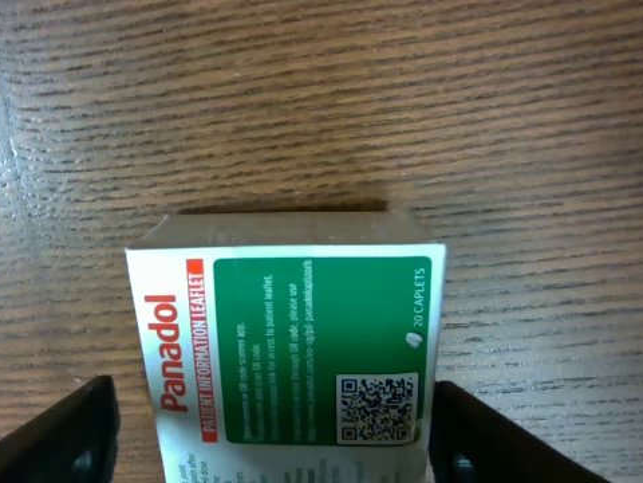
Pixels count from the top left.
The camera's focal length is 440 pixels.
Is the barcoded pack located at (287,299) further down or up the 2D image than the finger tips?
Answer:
up
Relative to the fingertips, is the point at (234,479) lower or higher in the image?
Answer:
lower
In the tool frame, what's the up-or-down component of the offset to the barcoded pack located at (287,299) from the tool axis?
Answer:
up 3.4cm
